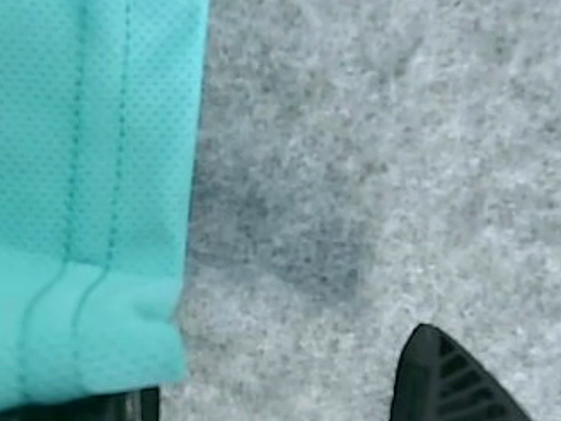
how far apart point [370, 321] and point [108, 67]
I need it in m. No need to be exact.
approx 0.07 m
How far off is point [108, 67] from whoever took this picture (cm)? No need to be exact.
Roughly 11 cm from the viewpoint.
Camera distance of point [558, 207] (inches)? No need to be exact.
That's 6 in.
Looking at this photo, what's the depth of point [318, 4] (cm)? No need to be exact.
Somewhere near 13 cm.
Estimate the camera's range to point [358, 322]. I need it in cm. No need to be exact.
That's 14 cm.
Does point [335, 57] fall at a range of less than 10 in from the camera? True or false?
true
